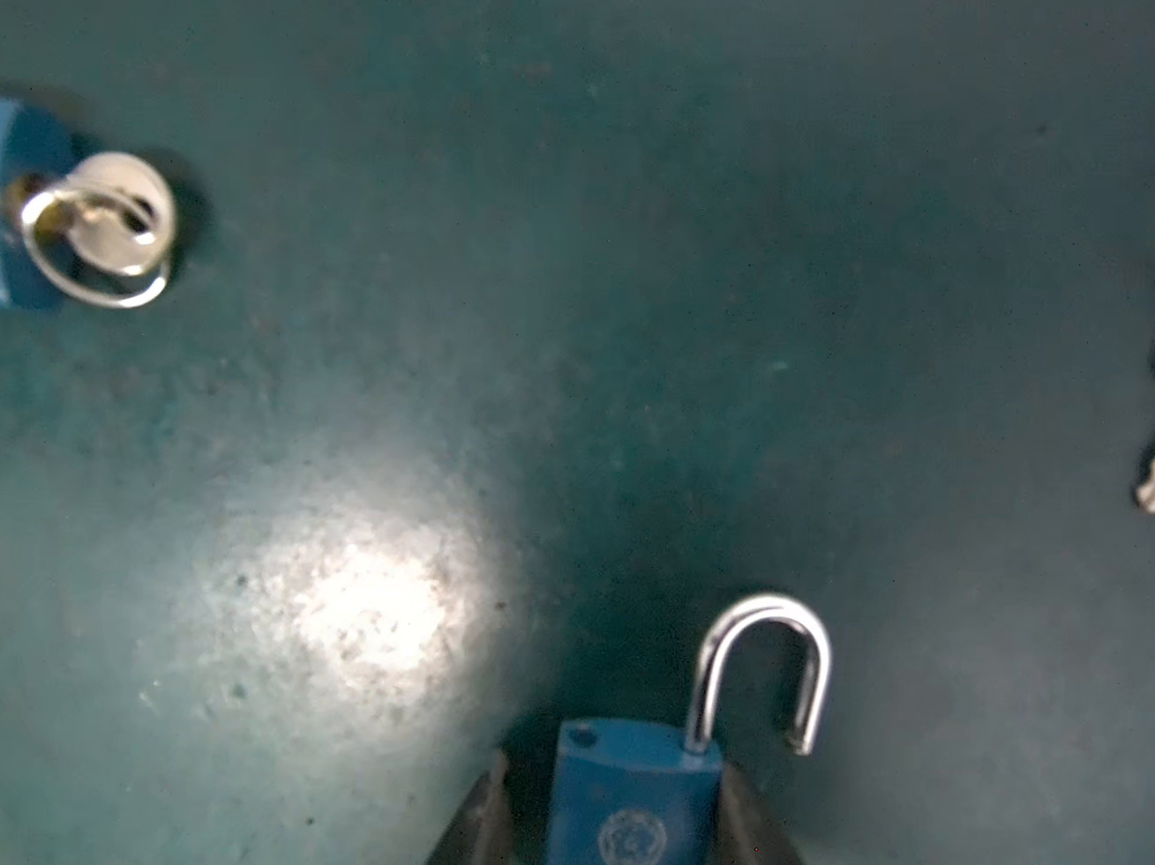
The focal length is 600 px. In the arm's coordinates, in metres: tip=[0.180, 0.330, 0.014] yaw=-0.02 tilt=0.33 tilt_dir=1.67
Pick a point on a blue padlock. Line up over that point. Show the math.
Blue padlock: pixel (627, 825)
Where the gripper would land: (607, 800)
Gap right in the picture ≈ 0.004 m
Gap up in the picture ≈ 0.003 m
Picture right, in the arm's axes = (cos(yaw), sin(yaw)) = (cos(-0.02), sin(-0.02)) = (1.000, -0.020)
Picture up, in the arm's axes = (-sin(yaw), cos(yaw)) = (0.020, 1.000)
Move = gap right × picture right + gap up × picture up = 0.004 × (1.000, -0.020) + 0.003 × (0.020, 1.000) = (0.004, 0.003) m
Goal = tip + move = (0.180, 0.330) + (0.004, 0.003) = (0.184, 0.333) m
Length of the move = √(0.004² + 0.003²) = 0.005 m
Already lined up (within 0.02 m)? 0.005 < 0.02, so yes
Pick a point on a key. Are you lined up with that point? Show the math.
Key: pixel (120, 217)
Where the gripper would land: (607, 800)
Gap right in the picture ≈ -0.065 m
Gap up in the picture ≈ 0.083 m
Picture right, in the arm's axes = (cos(yaw), sin(yaw)) = (cos(-0.02), sin(-0.02)) = (1.000, -0.020)
Picture up, in the arm's axes = (-sin(yaw), cos(yaw)) = (0.020, 1.000)
Move = gap right × picture right + gap up × picture up = -0.065 × (1.000, -0.020) + 0.083 × (0.020, 1.000) = (-0.063, 0.084) m
Goal = tip + move = (0.180, 0.330) + (-0.063, 0.084) = (0.117, 0.414) m
Length of the move = √((-0.063)² + 0.084²) = 0.105 m
Lined up (within 0.02 m)? 0.105 ≥ 0.02, so no
